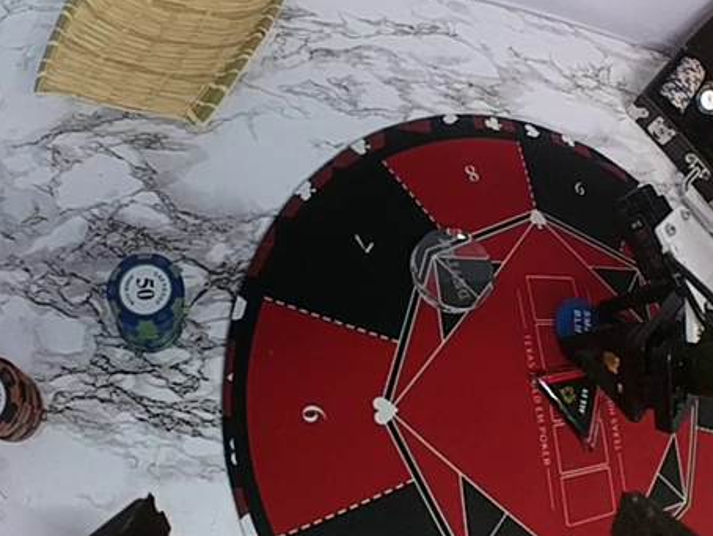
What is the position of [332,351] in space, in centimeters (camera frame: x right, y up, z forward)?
(-1.5, -5.0, 31.9)

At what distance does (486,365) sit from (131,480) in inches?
9.17

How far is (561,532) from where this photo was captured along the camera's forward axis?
308mm

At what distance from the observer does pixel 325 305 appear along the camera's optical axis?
33.0 centimetres

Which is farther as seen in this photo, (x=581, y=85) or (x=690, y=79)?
(x=690, y=79)

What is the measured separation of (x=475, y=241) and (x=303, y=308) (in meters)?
0.138

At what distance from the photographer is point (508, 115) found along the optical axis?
453 mm

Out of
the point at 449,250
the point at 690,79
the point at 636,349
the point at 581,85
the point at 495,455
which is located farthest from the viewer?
the point at 690,79

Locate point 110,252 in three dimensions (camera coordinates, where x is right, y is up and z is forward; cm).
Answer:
(-15.2, 0.9, 30.6)

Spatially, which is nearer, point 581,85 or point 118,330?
point 118,330

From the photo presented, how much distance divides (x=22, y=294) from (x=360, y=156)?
25.1 cm

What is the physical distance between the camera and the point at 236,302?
315 mm

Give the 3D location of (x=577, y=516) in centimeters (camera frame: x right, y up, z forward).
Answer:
(14.9, -17.1, 31.6)

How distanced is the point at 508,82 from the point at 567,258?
18.7 cm

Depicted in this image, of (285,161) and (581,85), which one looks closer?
(285,161)

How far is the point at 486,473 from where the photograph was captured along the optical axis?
1.026ft

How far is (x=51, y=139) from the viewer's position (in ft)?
1.055

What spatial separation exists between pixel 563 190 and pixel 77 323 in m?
0.386

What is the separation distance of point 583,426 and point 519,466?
6.3 cm

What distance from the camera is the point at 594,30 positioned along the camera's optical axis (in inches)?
22.72

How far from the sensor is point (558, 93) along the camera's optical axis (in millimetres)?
491

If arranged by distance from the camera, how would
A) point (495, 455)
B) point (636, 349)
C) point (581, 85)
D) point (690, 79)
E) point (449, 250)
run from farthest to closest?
point (690, 79)
point (581, 85)
point (449, 250)
point (495, 455)
point (636, 349)

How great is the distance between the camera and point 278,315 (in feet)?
1.047
